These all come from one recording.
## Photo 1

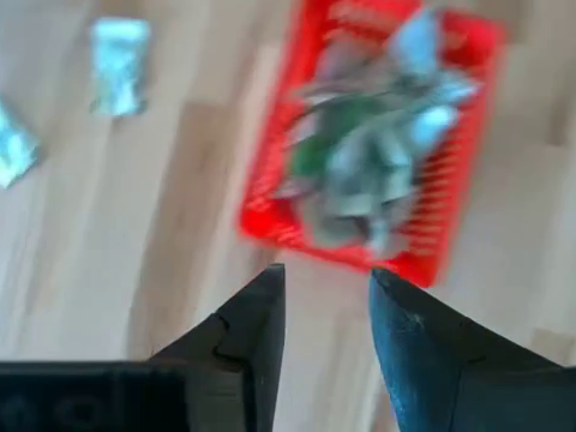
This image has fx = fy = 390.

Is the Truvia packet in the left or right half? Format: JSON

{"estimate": "left"}

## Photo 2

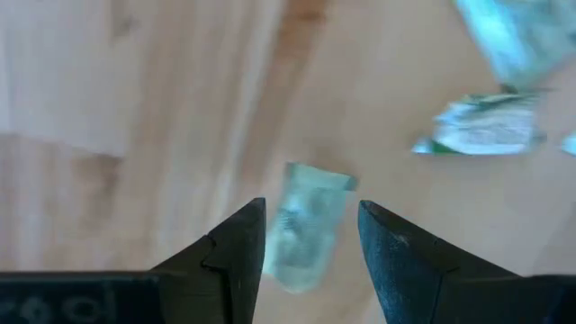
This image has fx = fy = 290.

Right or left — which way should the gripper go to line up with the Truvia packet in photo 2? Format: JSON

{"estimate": "right"}

